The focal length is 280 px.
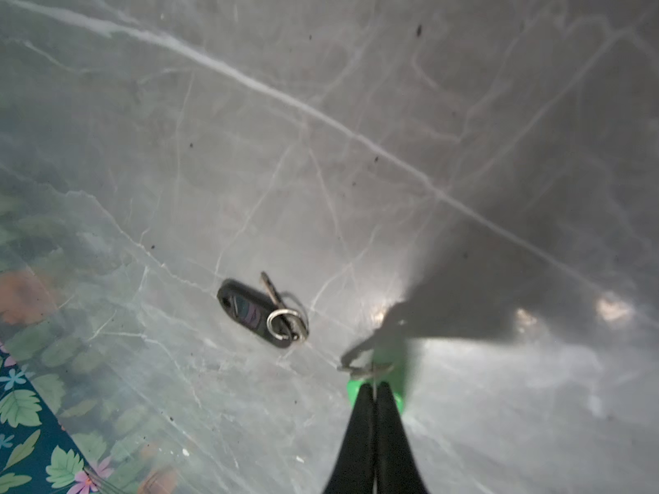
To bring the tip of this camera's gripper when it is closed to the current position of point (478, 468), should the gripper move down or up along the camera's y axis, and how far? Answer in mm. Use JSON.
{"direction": "down", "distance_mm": 41}

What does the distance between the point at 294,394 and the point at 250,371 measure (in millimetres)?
33

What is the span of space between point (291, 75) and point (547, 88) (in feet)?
0.242

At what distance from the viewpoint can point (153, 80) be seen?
0.420 feet

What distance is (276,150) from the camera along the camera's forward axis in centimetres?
10.7

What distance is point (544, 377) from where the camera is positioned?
8.2 cm

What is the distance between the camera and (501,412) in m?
0.096

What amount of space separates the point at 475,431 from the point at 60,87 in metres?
0.253

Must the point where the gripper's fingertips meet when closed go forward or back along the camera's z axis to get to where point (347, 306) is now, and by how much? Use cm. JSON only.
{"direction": "forward", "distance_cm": 2.2}

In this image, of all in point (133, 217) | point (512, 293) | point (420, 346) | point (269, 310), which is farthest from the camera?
point (133, 217)

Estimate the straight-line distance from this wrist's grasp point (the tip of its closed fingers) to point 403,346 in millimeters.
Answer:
23

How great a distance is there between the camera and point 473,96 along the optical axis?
0.066m

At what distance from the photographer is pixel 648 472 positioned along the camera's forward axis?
0.075 meters

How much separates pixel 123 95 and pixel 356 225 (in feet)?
0.413

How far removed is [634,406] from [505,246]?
60 mm

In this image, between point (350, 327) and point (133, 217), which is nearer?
point (350, 327)

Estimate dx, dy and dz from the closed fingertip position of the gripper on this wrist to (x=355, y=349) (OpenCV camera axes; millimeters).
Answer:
(-2, -5, 29)

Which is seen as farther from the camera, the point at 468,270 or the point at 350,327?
the point at 350,327

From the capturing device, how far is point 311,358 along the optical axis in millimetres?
143

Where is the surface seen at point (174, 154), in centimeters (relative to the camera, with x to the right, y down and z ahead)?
(-6.9, -4.0, 13.9)

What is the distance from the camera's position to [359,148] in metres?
0.088

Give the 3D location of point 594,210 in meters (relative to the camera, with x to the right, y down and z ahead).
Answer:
(0.067, -0.008, 0.060)

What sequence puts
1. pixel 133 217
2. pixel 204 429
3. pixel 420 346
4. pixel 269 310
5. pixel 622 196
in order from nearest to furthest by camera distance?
pixel 622 196, pixel 420 346, pixel 269 310, pixel 133 217, pixel 204 429

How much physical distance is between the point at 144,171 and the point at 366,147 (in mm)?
126

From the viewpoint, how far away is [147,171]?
156mm

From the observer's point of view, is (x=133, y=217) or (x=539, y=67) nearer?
(x=539, y=67)

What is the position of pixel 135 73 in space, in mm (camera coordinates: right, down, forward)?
(-81, -70, 132)
